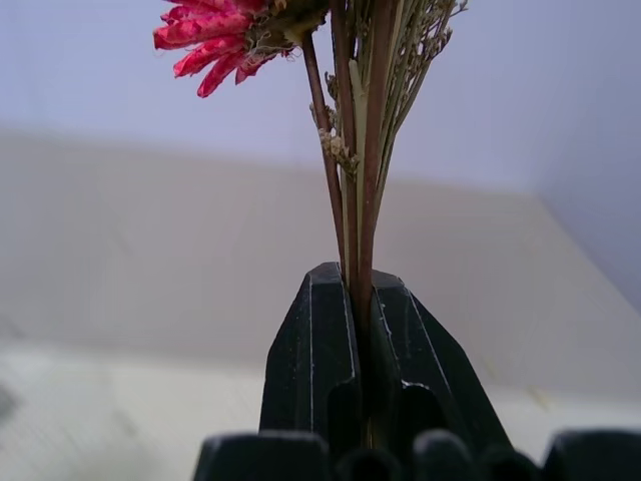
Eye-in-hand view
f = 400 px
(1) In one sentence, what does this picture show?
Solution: A black gripper holds a small bunch of dried-looking flowers by the stems, in front of a blurry, pale background.
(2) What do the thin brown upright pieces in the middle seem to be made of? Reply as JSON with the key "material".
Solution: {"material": "dried plant matter"}
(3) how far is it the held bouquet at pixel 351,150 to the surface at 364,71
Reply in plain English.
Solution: Straight-line distance, the held bouquet at pixel 351,150 to the surface at 364,71: 1.6 cm.
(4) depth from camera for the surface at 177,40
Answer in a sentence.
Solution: From where the picture was taken, the surface at 177,40 is about 9.0 cm away.
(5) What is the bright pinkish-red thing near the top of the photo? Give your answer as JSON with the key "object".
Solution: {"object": "flower"}
